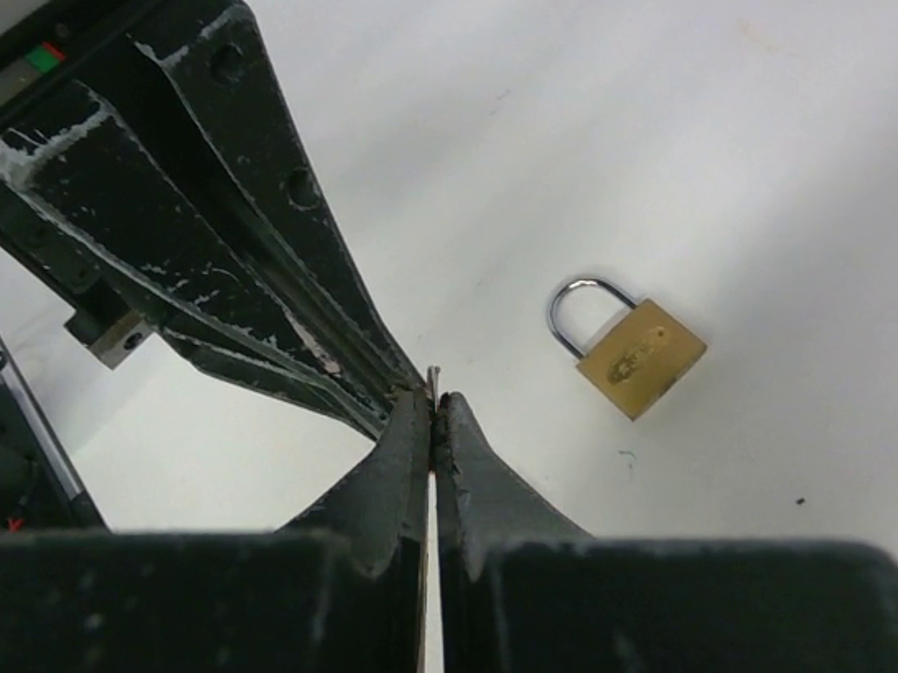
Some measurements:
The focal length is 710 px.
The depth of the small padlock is 45.3 cm.
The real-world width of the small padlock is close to 6.6 cm.
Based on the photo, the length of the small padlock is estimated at 10.1 cm.
